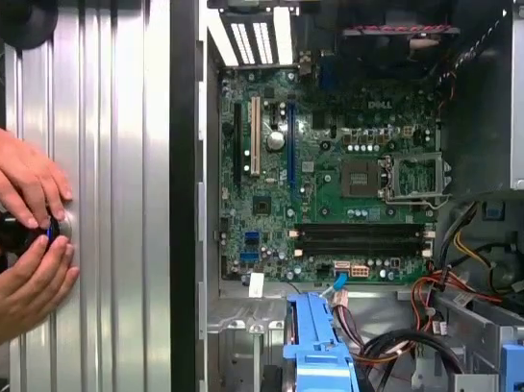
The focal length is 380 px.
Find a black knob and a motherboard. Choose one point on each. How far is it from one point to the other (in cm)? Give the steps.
Black knob: pixel (12, 237), depth ≈ 42.0 cm
Motherboard: pixel (336, 182), depth ≈ 43.7 cm
Gap across the image ≈ 36.8 cm
Depth gap = 43.7 - 42.0 = 1.7 cm
Total distance = √(gap across the image² + depth gap²) = √(36.8² + 1.7²) = 36.8 cm
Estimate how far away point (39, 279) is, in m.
0.429
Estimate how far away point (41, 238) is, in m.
0.432
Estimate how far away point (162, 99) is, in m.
0.457
